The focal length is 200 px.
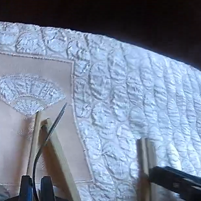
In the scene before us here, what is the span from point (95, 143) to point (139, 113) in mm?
84

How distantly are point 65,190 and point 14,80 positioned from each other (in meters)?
0.116

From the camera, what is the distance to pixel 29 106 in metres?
0.186

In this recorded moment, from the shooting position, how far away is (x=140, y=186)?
0.208 meters

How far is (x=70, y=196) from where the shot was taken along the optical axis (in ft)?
0.514

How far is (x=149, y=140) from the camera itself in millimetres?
253

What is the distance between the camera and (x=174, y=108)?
12.11 inches

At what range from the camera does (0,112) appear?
6.60 inches

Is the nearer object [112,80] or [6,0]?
[112,80]

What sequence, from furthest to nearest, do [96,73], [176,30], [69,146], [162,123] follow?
[176,30] > [162,123] > [96,73] > [69,146]

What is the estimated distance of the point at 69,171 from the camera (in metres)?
0.172

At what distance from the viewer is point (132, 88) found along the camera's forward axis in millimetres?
264

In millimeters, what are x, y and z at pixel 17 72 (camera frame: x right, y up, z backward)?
(-80, 30, -186)

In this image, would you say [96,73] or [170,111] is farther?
[170,111]

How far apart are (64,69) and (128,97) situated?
9.2 cm

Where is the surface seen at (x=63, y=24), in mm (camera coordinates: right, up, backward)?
(-145, 342, -856)

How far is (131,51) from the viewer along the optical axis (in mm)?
278

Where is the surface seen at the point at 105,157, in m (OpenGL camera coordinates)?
(0.006, -0.058, -0.204)

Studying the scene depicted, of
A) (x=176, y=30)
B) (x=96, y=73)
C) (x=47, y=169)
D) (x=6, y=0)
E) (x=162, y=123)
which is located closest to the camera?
(x=47, y=169)

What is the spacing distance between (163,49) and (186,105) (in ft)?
2.178

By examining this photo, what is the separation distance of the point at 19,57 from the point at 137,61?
16.1 cm

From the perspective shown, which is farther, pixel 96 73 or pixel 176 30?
pixel 176 30

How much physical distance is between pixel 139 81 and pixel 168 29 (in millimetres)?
736
